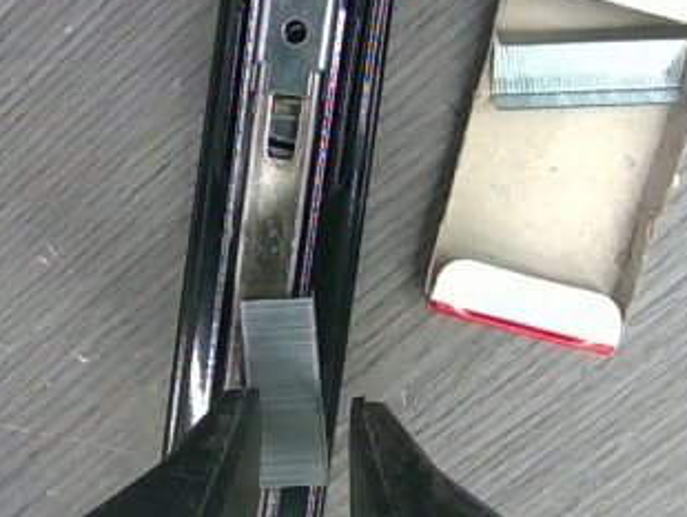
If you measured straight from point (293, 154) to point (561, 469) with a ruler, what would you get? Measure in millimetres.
About 91 millimetres
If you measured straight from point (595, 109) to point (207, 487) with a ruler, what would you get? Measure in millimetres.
About 112 millimetres
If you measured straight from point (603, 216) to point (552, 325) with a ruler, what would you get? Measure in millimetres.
About 24 millimetres
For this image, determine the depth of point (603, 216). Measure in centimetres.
About 17.5 centimetres
